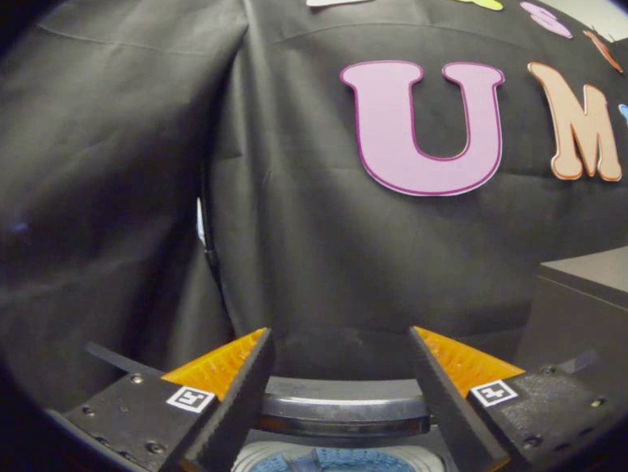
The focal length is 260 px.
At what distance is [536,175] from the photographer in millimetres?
351

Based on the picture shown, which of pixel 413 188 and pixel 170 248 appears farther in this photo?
pixel 413 188

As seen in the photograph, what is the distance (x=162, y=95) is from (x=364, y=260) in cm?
46.1

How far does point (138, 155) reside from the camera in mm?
277

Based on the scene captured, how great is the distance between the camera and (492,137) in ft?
1.174

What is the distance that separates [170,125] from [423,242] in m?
0.468

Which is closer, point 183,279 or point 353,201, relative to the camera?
point 183,279

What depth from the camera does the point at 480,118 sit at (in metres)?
0.355

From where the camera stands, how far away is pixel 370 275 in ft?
1.545

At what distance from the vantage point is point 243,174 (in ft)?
1.393

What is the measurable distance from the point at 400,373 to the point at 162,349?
482 millimetres

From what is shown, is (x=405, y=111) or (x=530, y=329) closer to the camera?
(x=530, y=329)

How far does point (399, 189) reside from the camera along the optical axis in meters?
0.431

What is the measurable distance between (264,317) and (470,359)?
0.428 meters

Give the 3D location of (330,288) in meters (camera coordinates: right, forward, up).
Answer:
(0.029, 0.493, -0.114)

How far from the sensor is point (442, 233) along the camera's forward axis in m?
0.426

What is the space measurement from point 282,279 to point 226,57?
516 mm

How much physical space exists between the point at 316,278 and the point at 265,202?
18.5cm

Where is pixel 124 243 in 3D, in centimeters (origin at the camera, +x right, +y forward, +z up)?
(-24.2, 27.4, -1.3)

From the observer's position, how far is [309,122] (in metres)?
0.454

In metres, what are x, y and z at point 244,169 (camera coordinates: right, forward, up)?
(-0.119, 0.424, 0.126)
